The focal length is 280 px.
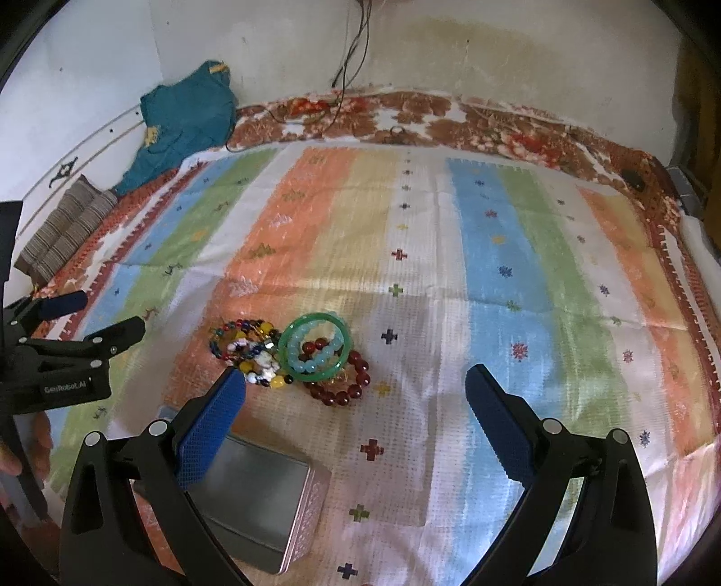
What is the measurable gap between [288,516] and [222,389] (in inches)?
4.23

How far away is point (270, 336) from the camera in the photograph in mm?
288

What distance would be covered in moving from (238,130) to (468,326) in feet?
2.821

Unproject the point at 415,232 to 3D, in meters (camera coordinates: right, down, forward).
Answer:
(0.077, -0.088, 0.376)

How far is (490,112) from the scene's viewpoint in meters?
0.620

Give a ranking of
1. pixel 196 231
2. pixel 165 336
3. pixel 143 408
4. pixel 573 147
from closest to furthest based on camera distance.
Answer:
pixel 143 408 < pixel 165 336 < pixel 196 231 < pixel 573 147

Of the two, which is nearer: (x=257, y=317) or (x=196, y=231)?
(x=257, y=317)

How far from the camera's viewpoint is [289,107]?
750 mm

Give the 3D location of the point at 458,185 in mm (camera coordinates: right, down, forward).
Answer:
(181, -202, 460)

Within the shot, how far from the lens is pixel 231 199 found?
468mm

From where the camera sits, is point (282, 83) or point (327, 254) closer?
point (327, 254)

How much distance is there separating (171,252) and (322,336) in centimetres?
32.3

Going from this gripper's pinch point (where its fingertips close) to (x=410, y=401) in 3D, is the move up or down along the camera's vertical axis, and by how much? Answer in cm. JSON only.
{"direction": "down", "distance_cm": 6.0}

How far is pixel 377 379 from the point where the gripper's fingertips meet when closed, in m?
0.132

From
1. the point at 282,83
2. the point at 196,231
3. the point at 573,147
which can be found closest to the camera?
the point at 196,231

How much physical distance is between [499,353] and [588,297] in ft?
0.619

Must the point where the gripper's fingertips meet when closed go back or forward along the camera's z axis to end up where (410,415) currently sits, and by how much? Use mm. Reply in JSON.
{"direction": "forward", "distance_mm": 99}

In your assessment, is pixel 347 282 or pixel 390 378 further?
pixel 347 282

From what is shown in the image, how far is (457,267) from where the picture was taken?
1.090 feet

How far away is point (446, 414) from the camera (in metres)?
0.227

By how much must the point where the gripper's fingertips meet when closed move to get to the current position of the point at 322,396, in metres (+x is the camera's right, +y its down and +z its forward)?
(-0.037, 0.058, 0.116)

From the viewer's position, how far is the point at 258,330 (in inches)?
11.46

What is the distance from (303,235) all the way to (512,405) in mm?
361

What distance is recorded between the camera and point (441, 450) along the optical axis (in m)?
0.204

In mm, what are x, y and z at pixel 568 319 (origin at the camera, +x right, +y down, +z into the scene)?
(260, 31, 275)

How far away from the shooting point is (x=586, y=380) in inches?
8.85

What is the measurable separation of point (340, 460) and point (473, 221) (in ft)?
1.208
